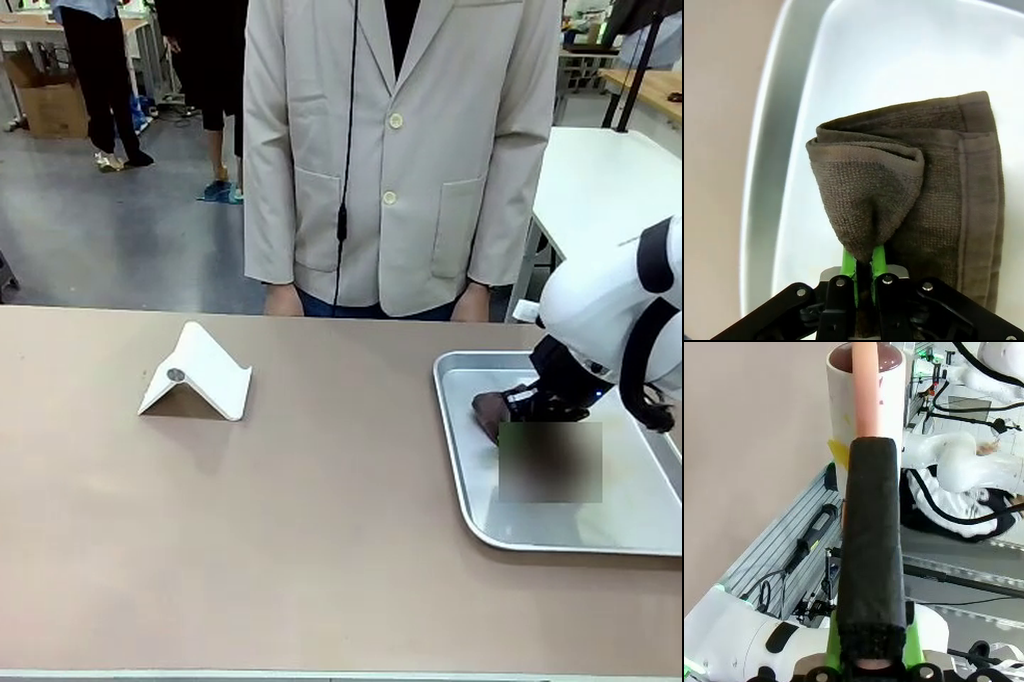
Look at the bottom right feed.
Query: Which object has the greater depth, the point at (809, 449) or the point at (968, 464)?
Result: The point at (968, 464).
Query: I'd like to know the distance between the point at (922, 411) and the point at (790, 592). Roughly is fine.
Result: 204 centimetres.
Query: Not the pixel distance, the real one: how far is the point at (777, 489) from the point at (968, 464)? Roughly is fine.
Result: 72 centimetres.
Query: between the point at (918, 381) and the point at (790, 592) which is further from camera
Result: The point at (918, 381).
